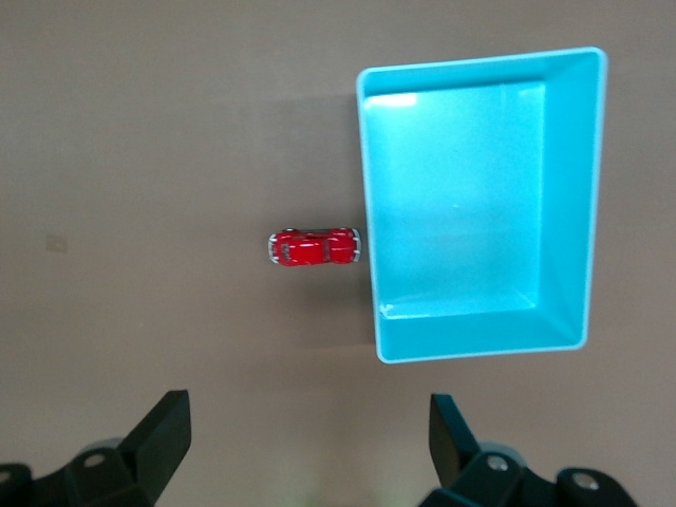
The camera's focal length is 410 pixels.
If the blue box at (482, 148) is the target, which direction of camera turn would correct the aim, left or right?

Right.

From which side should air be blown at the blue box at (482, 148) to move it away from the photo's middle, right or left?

Left.

